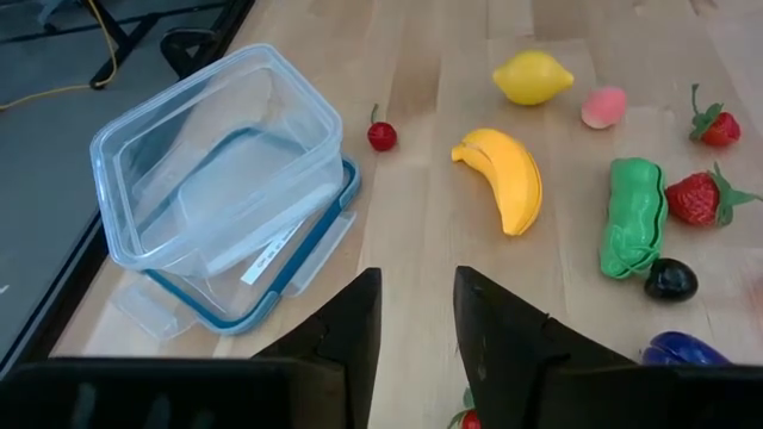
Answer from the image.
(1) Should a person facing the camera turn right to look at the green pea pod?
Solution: no
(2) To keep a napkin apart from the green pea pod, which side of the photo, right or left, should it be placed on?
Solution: left
